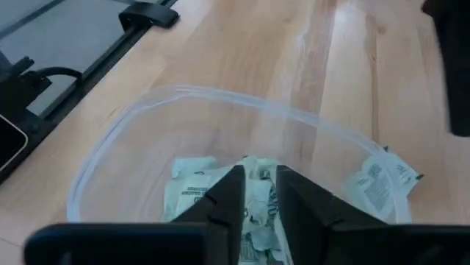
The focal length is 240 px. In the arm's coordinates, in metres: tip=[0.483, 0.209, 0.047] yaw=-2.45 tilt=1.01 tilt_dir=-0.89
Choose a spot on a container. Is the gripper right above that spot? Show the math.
Container: pixel (188, 121)
Where the gripper would land: (255, 193)
Gap right in the picture ≈ -0.046 m
Gap up in the picture ≈ 0.063 m
Picture right, in the arm's axes = (cos(yaw), sin(yaw)) = (cos(-2.45), sin(-2.45)) = (-0.770, -0.638)
Picture up, in the arm's axes = (-sin(yaw), cos(yaw)) = (0.638, -0.770)
Move = gap right * picture right + gap up * picture up = -0.046 * (-0.770, -0.638) + 0.063 * (0.638, -0.770) = (0.076, -0.019) m
Target = tip + move = (0.483, 0.209) + (0.076, -0.019) = (0.559, 0.190) m
Length of the move = sqrt(0.076^2 + (-0.019)^2) = 0.078 m
Lined up (within 0.02 m)? 0.078 >= 0.02, so no
